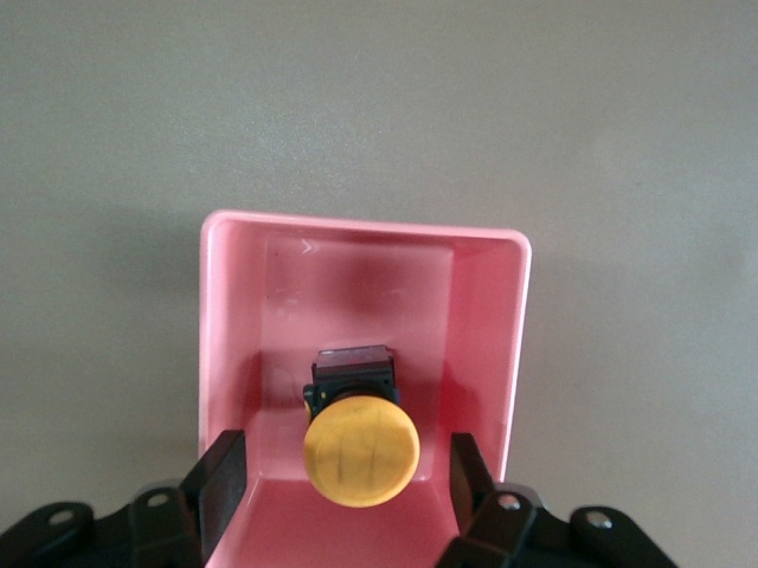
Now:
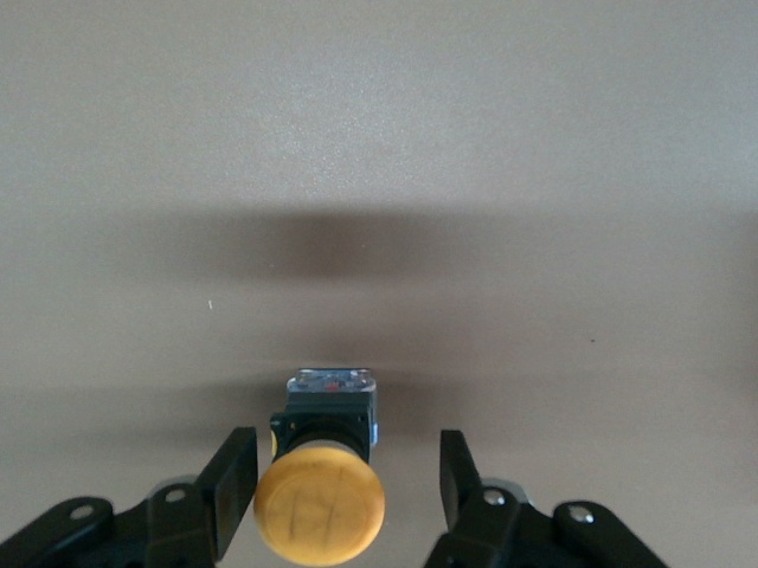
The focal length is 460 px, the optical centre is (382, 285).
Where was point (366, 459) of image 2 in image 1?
moved
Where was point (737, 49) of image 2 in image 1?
[41, 39]
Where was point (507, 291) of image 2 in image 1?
out of view
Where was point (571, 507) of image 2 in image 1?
on the gripper
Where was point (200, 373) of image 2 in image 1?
out of view
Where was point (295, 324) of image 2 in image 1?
out of view
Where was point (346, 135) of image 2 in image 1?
out of view
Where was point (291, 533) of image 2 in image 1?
moved
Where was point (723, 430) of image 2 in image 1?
[65, 419]
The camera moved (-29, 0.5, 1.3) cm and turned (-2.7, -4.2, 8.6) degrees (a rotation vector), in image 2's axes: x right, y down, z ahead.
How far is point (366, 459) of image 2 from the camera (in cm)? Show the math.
Same point in image 1: it moved, so can't triangulate
Depth by eye ≈ 16.2 cm
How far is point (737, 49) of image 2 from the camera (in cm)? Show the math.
Same point in image 1: (41, 39)
Lens distortion: small
Corrected for the turn = (41, 39) rotated by (2.7, 4.2, -8.6) degrees = (51, 75)
Shift in x = 51 - 737 = -686 px
Pixels from centre = 51 - 382 = -331 px
Depth = (focal length · move right - pixels from centre · move ahead) / shift = (460 · (-29) - (-331) · 1.3) / (-686) = (-13340 - (-430.3)) / (-686) = -12909.7 / (-686) = 18.8 cm
